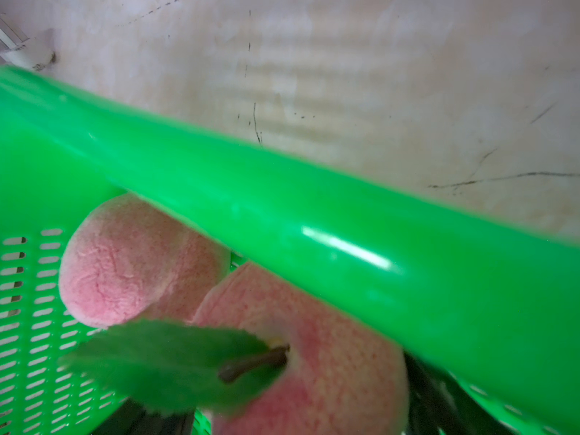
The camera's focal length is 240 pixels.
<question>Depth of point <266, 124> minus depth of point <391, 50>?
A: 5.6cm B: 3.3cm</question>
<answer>B: 3.3cm</answer>
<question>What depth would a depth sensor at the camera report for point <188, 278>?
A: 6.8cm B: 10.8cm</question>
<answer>B: 10.8cm</answer>
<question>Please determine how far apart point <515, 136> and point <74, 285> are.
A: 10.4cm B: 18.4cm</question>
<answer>B: 18.4cm</answer>
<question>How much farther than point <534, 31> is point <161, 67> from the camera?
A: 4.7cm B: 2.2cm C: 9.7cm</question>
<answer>C: 9.7cm</answer>
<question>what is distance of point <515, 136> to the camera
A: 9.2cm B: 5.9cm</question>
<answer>A: 9.2cm</answer>
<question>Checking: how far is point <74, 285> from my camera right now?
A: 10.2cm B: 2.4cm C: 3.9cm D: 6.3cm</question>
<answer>A: 10.2cm</answer>
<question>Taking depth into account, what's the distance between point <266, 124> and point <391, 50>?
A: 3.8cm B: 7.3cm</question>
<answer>B: 7.3cm</answer>
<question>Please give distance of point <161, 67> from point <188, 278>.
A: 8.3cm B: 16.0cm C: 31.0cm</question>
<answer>B: 16.0cm</answer>
